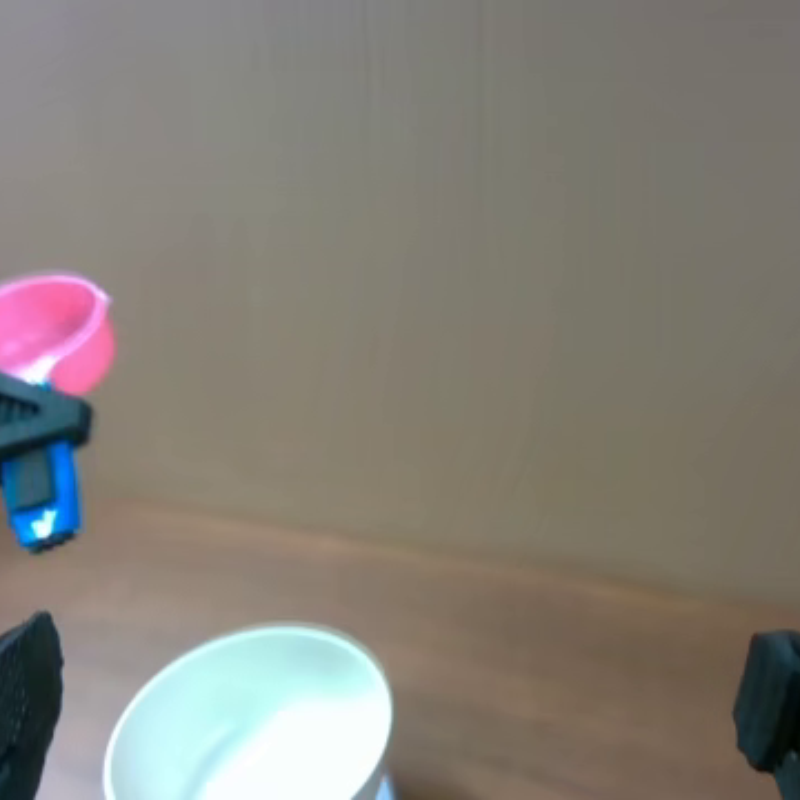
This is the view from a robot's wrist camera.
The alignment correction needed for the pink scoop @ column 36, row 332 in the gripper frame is 19 cm left and 5 cm down.
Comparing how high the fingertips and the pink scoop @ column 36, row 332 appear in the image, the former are lower.
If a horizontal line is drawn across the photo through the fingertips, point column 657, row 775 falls below it.
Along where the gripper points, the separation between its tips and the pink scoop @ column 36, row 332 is 26 cm.
